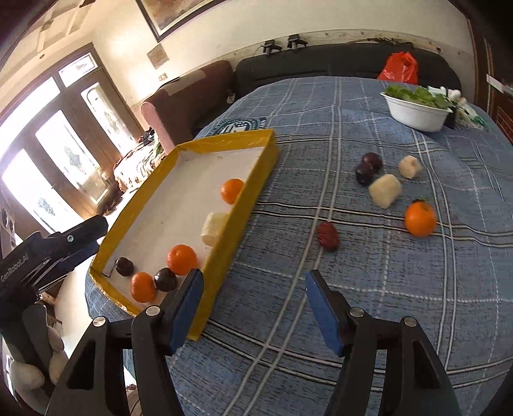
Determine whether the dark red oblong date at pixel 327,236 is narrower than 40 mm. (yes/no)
yes
